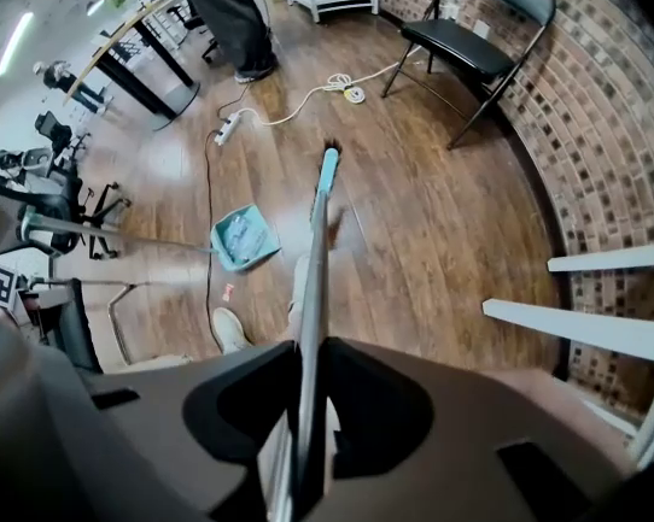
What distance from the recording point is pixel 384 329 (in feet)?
2.277

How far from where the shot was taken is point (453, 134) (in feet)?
2.313

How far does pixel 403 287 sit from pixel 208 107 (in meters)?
1.588

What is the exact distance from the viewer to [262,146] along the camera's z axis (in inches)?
30.51

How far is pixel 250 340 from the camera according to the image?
736mm

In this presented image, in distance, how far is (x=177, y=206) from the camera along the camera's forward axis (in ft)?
2.637

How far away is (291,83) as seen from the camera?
2.590ft

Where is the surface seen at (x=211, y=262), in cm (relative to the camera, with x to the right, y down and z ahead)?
(-54.4, 1.2, 76.7)

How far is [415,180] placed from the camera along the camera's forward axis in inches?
27.93

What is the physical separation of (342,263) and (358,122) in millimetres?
690

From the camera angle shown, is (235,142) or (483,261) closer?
(483,261)

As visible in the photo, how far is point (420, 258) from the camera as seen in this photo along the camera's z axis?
69.5 cm

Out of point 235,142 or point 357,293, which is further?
point 235,142

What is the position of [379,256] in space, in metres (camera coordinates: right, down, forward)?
(0.207, -0.018, 0.707)

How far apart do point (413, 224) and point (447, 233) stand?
15.6 cm

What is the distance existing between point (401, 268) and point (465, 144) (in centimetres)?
73.8

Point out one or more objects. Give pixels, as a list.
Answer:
- black folding chair (477, 44)
- broom handle (311, 292)
